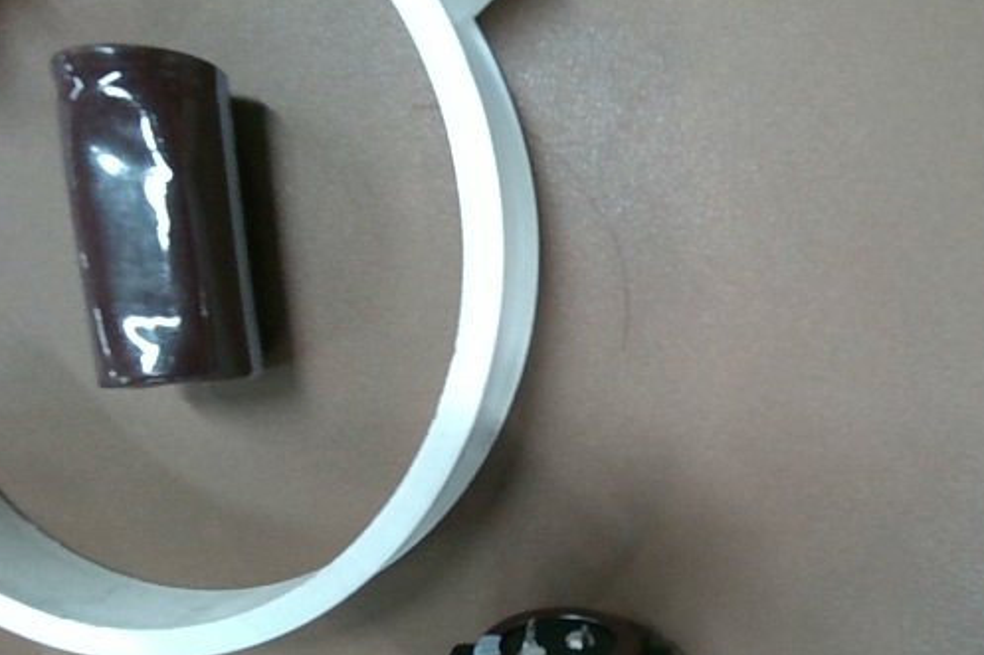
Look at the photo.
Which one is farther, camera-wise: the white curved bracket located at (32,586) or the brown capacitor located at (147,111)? white curved bracket
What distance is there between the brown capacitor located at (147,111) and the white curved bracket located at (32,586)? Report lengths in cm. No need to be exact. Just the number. 10
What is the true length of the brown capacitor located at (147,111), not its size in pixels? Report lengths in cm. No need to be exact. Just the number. 6
